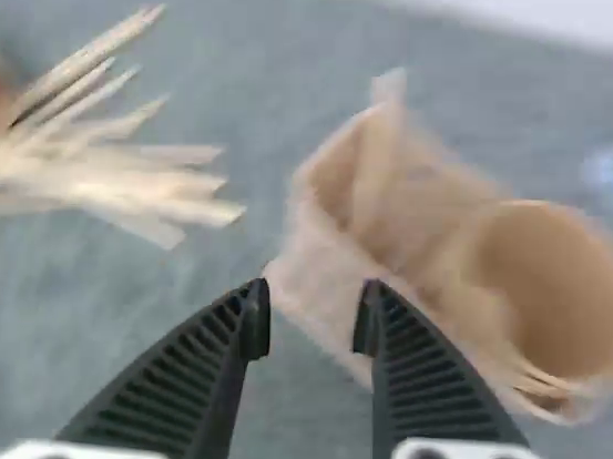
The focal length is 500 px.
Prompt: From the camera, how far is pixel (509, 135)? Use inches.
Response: About 17.6 in.

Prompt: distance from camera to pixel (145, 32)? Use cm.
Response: About 41.7 cm.

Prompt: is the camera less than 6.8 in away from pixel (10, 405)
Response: No.

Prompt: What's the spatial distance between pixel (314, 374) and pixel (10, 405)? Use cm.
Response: About 18.7 cm.

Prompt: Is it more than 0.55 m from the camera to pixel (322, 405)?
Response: No.

